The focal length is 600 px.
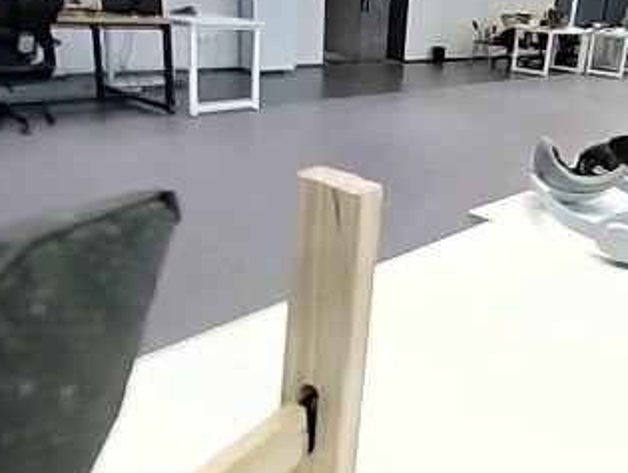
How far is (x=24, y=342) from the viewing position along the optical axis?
2.58 inches

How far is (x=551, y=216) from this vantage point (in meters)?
0.80

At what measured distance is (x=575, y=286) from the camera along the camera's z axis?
0.63m

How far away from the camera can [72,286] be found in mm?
73

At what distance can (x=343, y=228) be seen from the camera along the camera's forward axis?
0.18m

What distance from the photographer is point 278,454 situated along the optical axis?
0.660 feet
